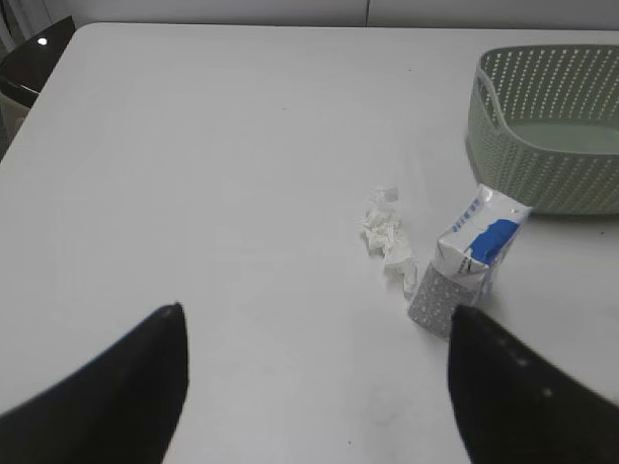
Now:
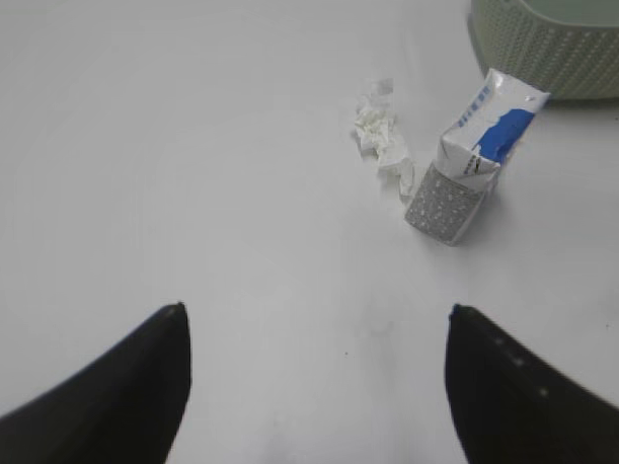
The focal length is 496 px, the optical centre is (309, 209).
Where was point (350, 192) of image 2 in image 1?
[357, 287]
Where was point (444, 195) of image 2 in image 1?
[442, 292]
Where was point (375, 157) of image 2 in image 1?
[381, 256]
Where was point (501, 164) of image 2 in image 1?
[490, 266]
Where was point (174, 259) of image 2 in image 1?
[193, 342]
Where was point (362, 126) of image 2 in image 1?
[370, 227]
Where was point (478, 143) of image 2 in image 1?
[470, 247]
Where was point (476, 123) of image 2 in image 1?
[468, 229]
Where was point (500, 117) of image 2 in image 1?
[489, 225]
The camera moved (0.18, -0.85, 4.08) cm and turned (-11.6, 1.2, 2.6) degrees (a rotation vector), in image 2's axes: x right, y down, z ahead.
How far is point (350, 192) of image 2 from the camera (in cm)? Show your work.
Same point in image 1: (357, 287)
Lens distortion: small
Without the rotation = (357, 287) rotated by (11.6, -1.2, -2.6) degrees = (347, 184)
Parallax in y = 184 − 192 = -8 px, too small to triangulate
Depth by eye ≈ 38.0 cm
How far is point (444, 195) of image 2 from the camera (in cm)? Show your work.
Same point in image 1: (442, 292)
Lens distortion: small
Without the rotation = (442, 292) rotated by (11.6, -1.2, -2.6) degrees = (431, 185)
Parallax in x = 431 − 444 = -13 px
Pixels from centre = 431 − 309 = 122 px
Depth = (focal length × move right − pixels from centre × move ahead) ÷ parallax = (496 × 0.18 − 122 × 4.08) ÷ (-13) = (89.28 − 497.76) ÷ (-13) = -408.48 ÷ (-13) = 31.4 cm
